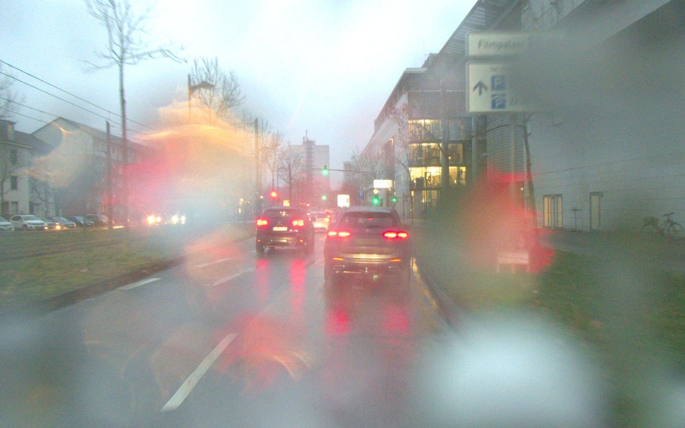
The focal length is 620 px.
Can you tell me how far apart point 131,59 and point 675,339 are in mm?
15833

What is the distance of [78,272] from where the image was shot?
1327 centimetres

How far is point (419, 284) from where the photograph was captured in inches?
482

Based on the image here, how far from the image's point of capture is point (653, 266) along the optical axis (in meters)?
13.7

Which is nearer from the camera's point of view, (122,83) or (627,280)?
(627,280)

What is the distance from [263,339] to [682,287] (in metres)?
7.08

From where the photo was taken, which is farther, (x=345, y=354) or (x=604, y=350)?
(x=345, y=354)

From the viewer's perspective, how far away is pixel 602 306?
843cm

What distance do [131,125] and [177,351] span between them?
1207 cm

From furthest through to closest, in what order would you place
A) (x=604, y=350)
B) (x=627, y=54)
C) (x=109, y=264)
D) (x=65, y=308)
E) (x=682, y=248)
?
(x=682, y=248)
(x=109, y=264)
(x=627, y=54)
(x=65, y=308)
(x=604, y=350)

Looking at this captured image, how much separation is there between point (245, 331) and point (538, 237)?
39.4 ft

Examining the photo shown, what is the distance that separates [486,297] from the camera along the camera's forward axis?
9212 mm

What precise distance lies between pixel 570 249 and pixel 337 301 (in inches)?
366

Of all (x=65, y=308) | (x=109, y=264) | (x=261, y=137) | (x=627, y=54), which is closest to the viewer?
(x=65, y=308)

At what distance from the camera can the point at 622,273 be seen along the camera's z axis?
1183 cm

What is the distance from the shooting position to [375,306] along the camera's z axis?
40.2ft

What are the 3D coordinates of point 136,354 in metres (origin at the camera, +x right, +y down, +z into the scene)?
(-2.19, 1.42, 6.56)

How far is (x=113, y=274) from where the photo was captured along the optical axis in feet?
42.8

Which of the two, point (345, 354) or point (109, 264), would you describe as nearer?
point (345, 354)

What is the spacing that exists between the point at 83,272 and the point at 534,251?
1191 centimetres

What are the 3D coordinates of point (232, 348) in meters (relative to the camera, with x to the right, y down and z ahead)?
(-1.22, 1.42, 6.85)

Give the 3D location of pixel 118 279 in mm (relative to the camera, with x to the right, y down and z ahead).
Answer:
(-4463, 1251, 12289)

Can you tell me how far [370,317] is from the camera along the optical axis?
12.2 meters
